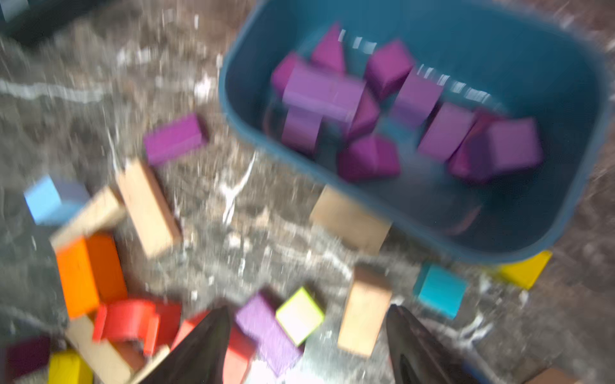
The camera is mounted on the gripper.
Operator: In a y-up frame laid over the photo, is the y component of the offset vector from the tan block located at column 150, row 213 toward the yellow block located at column 69, row 370 positive or negative?
Robot: Negative.
Operator: To grab the yellow block located at column 69, row 370, should the operator jog the gripper to the left or right, as seen in the camera image?
Robot: Left.
Operator: If the photo were rotated 360 degrees, which side would the tan block located at column 150, row 213 end up on, left or right?
Robot: Left.
Operator: The tan block located at column 150, row 213 should sit in the middle of the final image. Trimming is not allowed, only adding canvas: which side, left or right?
Robot: Left.
